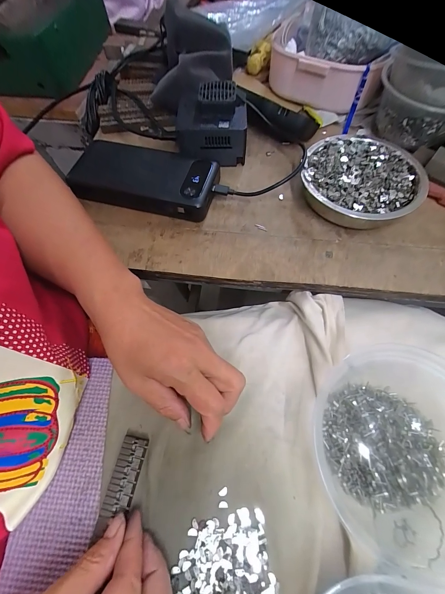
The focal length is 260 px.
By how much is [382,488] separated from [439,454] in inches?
2.10

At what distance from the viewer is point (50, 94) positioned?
43.8 cm

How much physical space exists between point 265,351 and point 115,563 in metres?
0.173

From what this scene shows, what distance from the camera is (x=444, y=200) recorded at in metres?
0.278

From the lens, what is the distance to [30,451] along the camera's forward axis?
192mm

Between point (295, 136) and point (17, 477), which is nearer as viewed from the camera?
point (17, 477)

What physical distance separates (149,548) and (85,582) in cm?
4.1

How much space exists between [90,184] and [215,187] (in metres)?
0.132

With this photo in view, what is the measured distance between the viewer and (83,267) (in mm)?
212

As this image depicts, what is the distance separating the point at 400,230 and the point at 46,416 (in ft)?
1.164

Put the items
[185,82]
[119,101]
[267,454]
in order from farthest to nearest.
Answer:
[119,101]
[185,82]
[267,454]

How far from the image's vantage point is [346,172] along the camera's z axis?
0.893 ft

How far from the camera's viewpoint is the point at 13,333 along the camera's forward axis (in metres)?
0.162

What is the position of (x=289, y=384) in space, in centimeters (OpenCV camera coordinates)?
(6.0, 7.8, 23.5)

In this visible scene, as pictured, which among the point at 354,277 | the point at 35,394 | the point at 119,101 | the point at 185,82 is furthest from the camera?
the point at 119,101

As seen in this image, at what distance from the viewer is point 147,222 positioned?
0.282 m

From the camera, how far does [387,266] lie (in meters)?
0.252

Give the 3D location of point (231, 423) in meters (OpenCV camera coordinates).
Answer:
(0.007, 0.105, 0.217)

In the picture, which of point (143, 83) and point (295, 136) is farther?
point (143, 83)

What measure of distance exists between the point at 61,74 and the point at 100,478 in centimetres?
56.7

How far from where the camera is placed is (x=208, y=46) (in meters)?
0.306

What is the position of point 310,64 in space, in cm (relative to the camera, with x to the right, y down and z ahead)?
(10.2, -26.9, 30.4)

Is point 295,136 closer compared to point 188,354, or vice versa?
point 188,354
